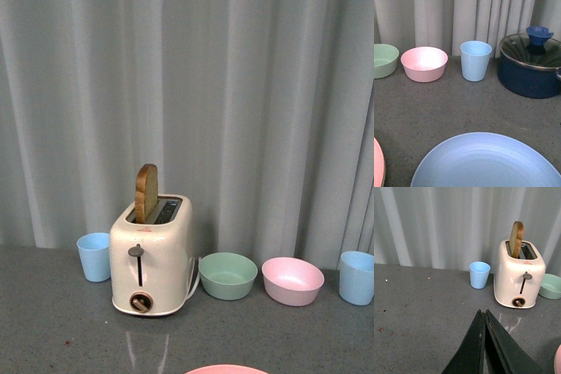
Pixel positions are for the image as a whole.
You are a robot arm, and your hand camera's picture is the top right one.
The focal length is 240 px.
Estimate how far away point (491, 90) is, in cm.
56.2
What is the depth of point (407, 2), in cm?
66.0
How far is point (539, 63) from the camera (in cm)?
50.4
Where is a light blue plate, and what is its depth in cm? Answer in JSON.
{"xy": [489, 172], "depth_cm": 37.4}
